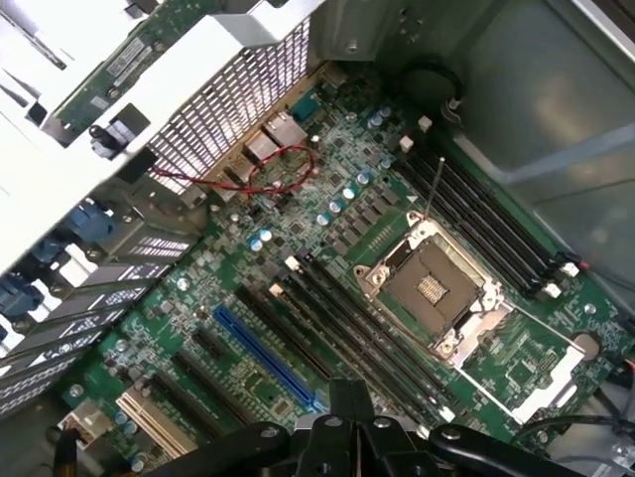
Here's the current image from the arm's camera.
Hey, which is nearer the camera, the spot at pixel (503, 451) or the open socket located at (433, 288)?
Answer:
Looks like the spot at pixel (503, 451).
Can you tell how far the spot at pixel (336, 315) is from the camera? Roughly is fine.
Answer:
It's 276 mm away.
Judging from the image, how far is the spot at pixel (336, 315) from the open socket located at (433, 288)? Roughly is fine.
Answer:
Looks like 73 mm.
